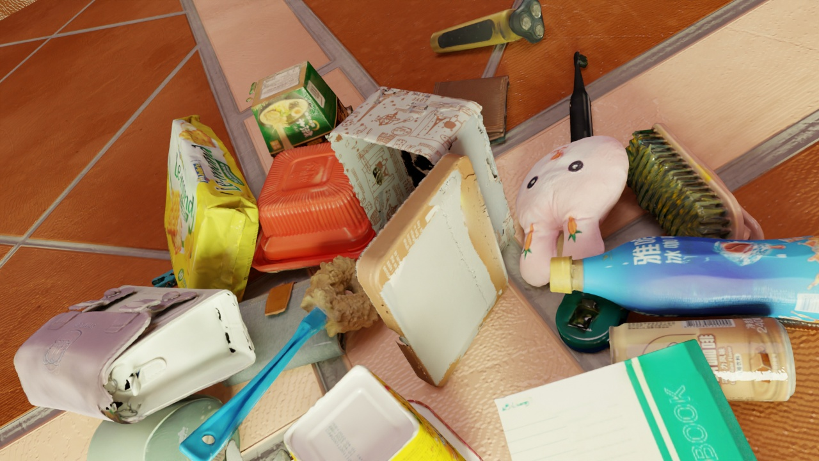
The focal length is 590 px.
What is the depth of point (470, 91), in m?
0.735
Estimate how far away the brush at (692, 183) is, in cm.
53.5
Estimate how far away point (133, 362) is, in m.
0.518
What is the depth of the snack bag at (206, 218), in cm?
70.4
